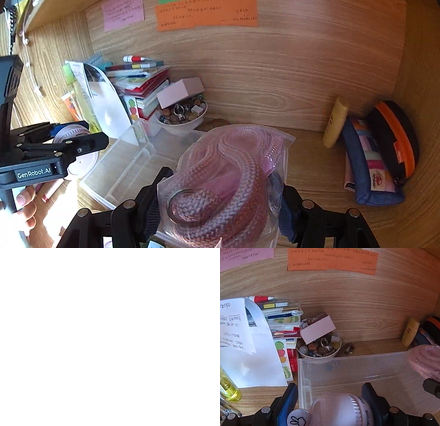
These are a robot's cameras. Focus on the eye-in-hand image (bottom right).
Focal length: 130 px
How far does the camera sit from the surface at (x=349, y=348) in centimeters?
35.7
How far is the surface at (x=385, y=418) located from the surface at (x=295, y=404) in centimeters?
7.2
How far does the camera sit from the surface at (x=337, y=264) in centimeters?
25.3
